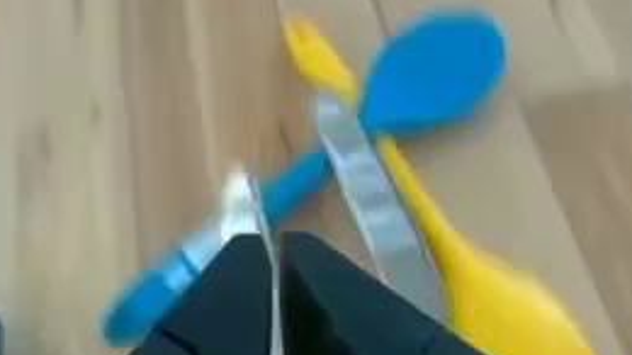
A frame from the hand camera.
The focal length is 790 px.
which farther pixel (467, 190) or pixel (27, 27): pixel (27, 27)
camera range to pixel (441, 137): 33.7 cm
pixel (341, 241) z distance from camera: 31.6 cm
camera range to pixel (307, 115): 34.8 cm
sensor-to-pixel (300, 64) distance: 35.4 cm
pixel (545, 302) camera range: 29.4 cm
